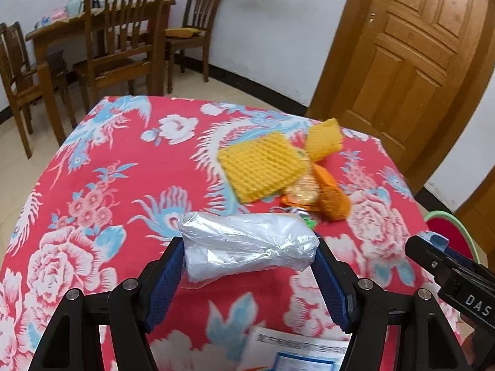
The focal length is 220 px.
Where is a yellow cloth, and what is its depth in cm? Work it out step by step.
Location: (264, 165)
Edges: (227, 179), (296, 149)
Size in pixels = √((296 - 227)² + (179 - 149)²) = 75 px
Physical size ≈ 8.4 cm
Distance from the camera = focal length · physical size / size in pixels = 220 · 8.4 / 75 = 24.6 cm
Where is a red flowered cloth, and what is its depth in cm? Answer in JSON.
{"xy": [139, 163], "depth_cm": 23.5}
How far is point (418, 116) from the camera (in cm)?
110.8
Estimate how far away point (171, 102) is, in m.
0.341
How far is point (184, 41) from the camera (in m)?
1.259
